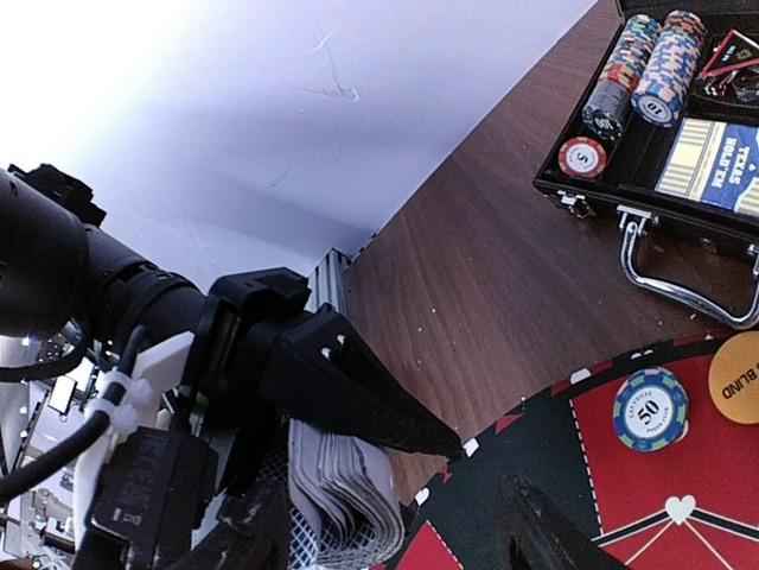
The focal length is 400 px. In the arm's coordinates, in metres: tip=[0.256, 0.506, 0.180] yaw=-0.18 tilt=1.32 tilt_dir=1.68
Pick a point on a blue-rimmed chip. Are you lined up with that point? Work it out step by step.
Blue-rimmed chip: pixel (652, 400)
Going straight down, the gripper lands at: (611, 521)
Error right in the picture: about 0.046 m
Error up in the picture: about 0.048 m
Picture right, in the arm's axes = (cos(yaw), sin(yaw)) = (cos(-0.18), sin(-0.18)) = (0.984, -0.179)
Picture up, in the arm's axes = (-sin(yaw), cos(yaw)) = (0.179, 0.984)
Move = error right * picture right + error up * picture up = 0.046 * (0.984, -0.179) + 0.048 * (0.179, 0.984) = (0.054, 0.039) m
Target = tip + move = (0.256, 0.506) + (0.054, 0.039) = (0.310, 0.545) m
Length of the move = sqrt(0.054^2 + 0.039^2) = 0.067 m
Lined up (within 0.02 m)? 0.067 >= 0.02, so no
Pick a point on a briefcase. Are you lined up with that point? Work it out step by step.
Briefcase: pixel (642, 177)
Going straight down, the gripper lands at: (611, 521)
Error right in the picture: about 0.110 m
Error up in the picture: about 0.198 m
Picture right, in the arm's axes = (cos(yaw), sin(yaw)) = (cos(-0.18), sin(-0.18)) = (0.984, -0.179)
Picture up, in the arm's axes = (-sin(yaw), cos(yaw)) = (0.179, 0.984)
Move = error right * picture right + error up * picture up = 0.110 * (0.984, -0.179) + 0.198 * (0.179, 0.984) = (0.144, 0.175) m
Target = tip + move = (0.256, 0.506) + (0.144, 0.175) = (0.400, 0.681) m
Length of the move = sqrt(0.144^2 + 0.175^2) = 0.227 m
Lined up (within 0.02 m)? 0.227 >= 0.02, so no
